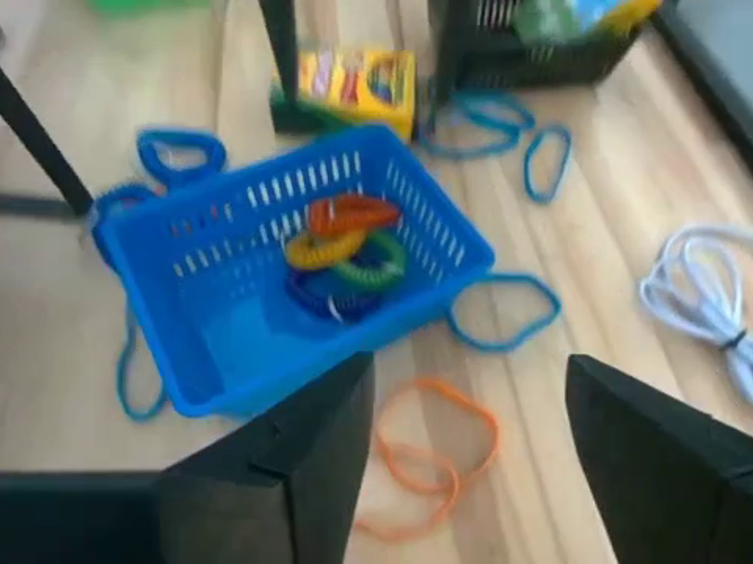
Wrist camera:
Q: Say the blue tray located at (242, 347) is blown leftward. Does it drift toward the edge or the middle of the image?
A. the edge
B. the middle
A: A
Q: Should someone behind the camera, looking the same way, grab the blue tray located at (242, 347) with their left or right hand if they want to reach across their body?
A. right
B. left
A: A
